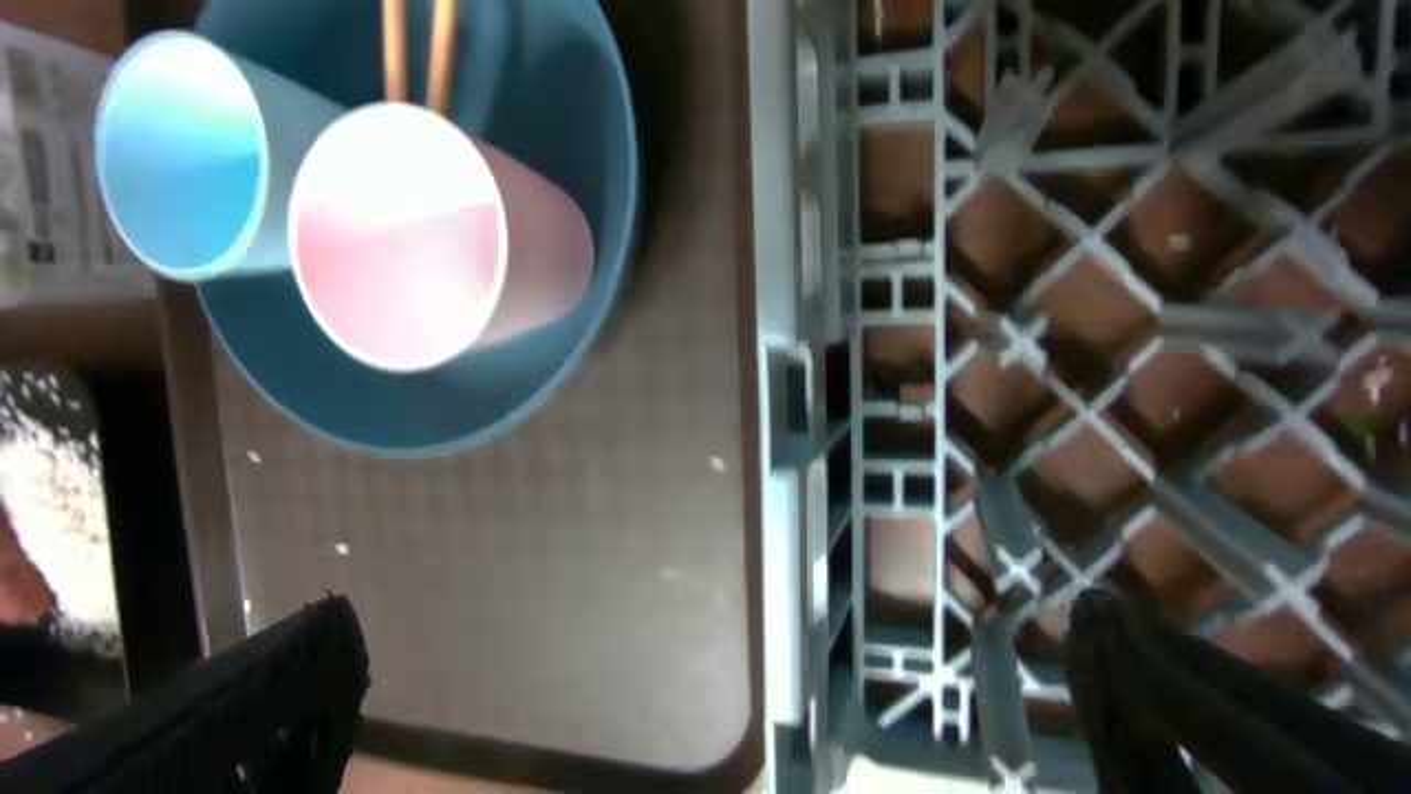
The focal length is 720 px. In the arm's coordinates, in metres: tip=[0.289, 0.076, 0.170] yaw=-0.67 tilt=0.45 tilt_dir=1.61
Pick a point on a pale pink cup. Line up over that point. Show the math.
Pale pink cup: pixel (437, 234)
Going straight down, the gripper lands at: (802, 507)
Error right in the image: about -0.142 m
Error up in the image: about 0.076 m
Image right, in the arm's axes = (cos(yaw), sin(yaw)) = (cos(-0.67), sin(-0.67)) = (0.784, -0.621)
Image up, in the arm's axes = (-sin(yaw), cos(yaw)) = (0.621, 0.784)
Move = error right * image right + error up * image up = -0.142 * (0.784, -0.621) + 0.076 * (0.621, 0.784) = (-0.064, 0.148) m
Goal = tip + move = (0.289, 0.076) + (-0.064, 0.148) = (0.225, 0.224) m
Distance to move = sqrt((-0.064)^2 + 0.148^2) = 0.161 m
Already lined up (within 0.02 m)? 0.161 >= 0.02, so no
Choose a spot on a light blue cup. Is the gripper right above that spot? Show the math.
Light blue cup: pixel (208, 124)
Going straight down, the gripper lands at: (802, 507)
Error right in the image: about -0.219 m
Error up in the image: about 0.116 m
Image right, in the arm's axes = (cos(yaw), sin(yaw)) = (cos(-0.67), sin(-0.67)) = (0.784, -0.621)
Image up, in the arm's axes = (-sin(yaw), cos(yaw)) = (0.621, 0.784)
Move = error right * image right + error up * image up = -0.219 * (0.784, -0.621) + 0.116 * (0.621, 0.784) = (-0.100, 0.227) m
Goal = tip + move = (0.289, 0.076) + (-0.100, 0.227) = (0.189, 0.303) m
Distance to move = sqrt((-0.100)^2 + 0.227^2) = 0.248 m
Lined up (within 0.02 m)? 0.248 >= 0.02, so no
